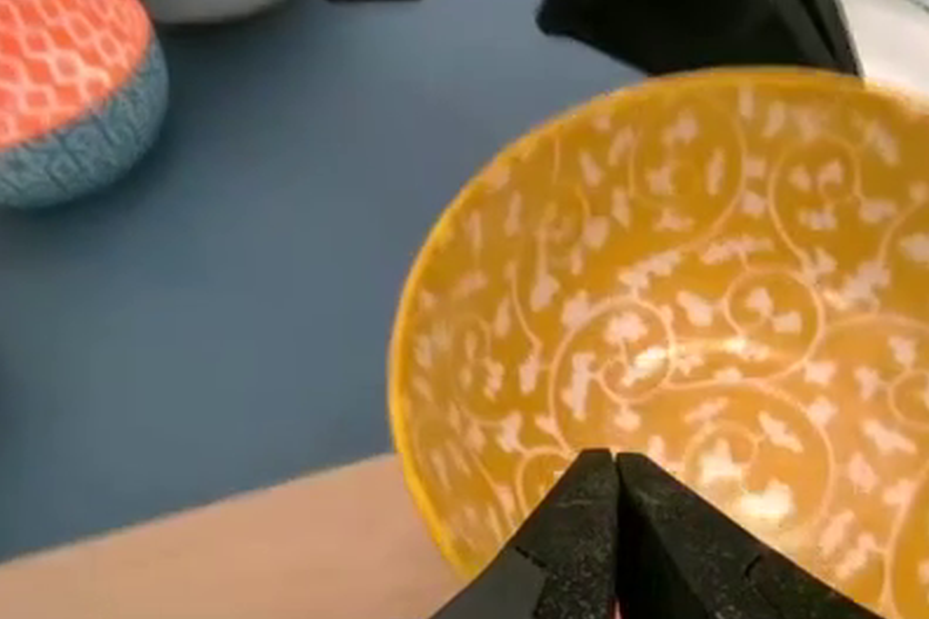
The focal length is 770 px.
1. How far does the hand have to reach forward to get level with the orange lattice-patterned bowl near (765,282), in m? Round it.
0.06
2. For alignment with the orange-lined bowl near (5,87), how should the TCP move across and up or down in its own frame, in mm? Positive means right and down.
-269, -48
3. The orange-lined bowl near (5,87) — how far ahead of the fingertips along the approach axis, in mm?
286
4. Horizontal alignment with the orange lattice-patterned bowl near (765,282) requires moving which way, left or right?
right
